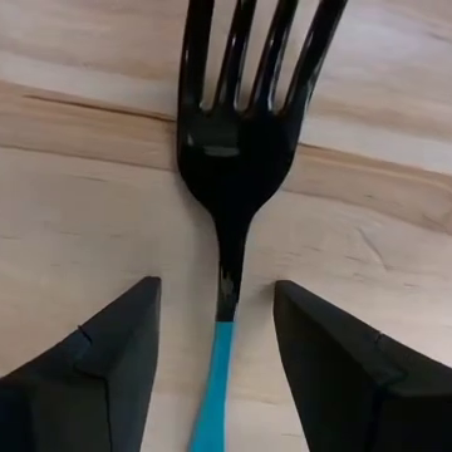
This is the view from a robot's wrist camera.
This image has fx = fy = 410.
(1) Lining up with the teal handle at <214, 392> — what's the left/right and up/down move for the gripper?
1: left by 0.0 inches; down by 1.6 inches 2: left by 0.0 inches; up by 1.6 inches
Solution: 1
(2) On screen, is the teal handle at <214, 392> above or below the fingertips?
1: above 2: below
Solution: 2
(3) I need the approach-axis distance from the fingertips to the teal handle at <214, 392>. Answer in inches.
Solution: 0.4 inches
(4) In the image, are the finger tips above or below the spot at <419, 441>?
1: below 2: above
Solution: 2
